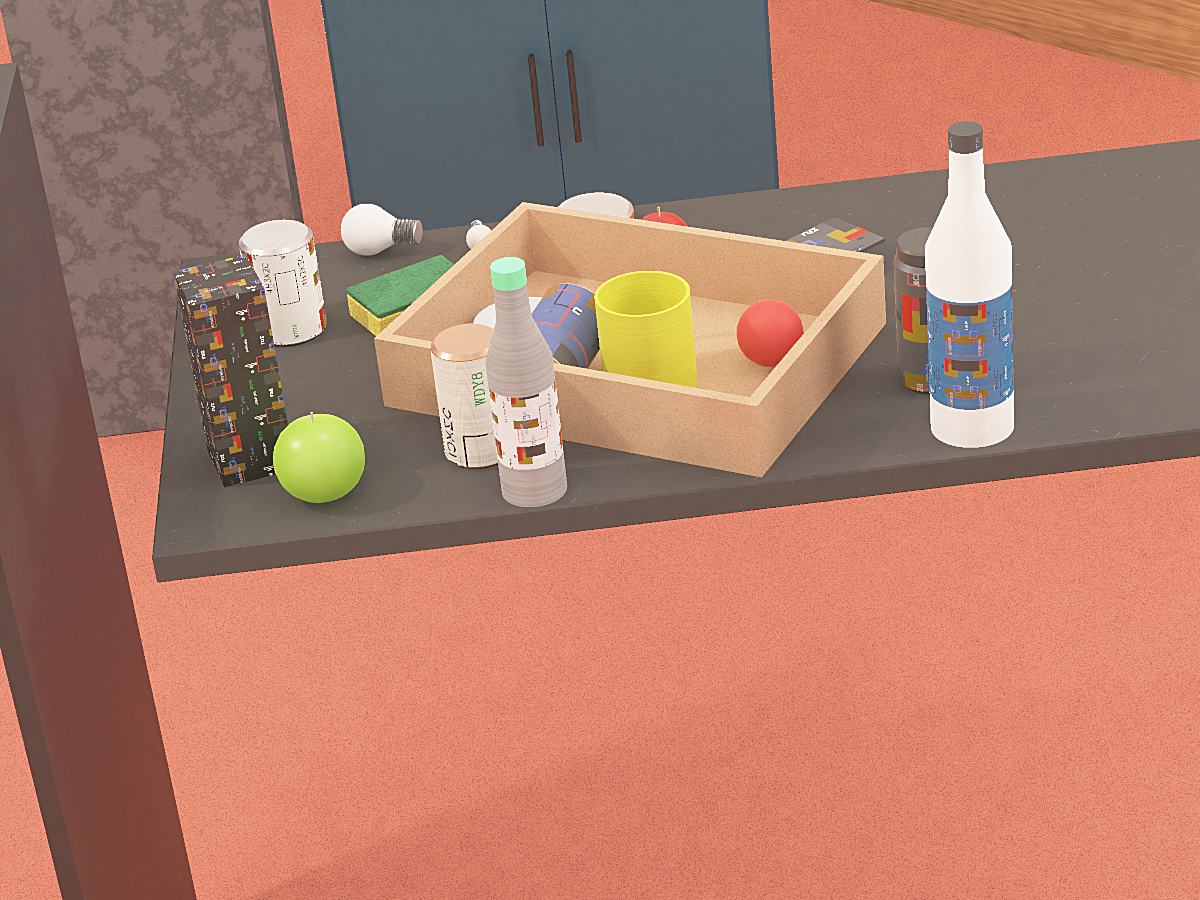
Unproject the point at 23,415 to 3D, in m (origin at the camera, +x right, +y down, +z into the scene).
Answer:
(-0.553, -0.033, 2.679)

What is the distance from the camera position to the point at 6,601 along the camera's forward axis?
2.507 m

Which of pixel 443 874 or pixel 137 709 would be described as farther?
pixel 443 874

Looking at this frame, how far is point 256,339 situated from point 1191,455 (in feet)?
2.814

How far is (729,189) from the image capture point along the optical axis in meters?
4.513

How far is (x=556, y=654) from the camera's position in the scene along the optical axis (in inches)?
154.36

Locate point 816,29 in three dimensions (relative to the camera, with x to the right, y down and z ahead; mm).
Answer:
(443, -861, 5716)

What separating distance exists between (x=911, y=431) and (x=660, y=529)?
5.302ft

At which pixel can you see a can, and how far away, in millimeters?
[464, 395], 2539 millimeters

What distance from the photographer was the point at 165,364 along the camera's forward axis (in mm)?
4491

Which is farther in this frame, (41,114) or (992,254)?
(41,114)

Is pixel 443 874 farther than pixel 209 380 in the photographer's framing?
Yes

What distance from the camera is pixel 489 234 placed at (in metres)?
2.826

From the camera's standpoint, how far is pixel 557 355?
261.7cm

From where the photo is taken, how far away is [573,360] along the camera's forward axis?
2629mm

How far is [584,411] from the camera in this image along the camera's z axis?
2585mm

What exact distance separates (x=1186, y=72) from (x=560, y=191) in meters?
1.485

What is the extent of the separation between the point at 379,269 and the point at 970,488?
149.4cm
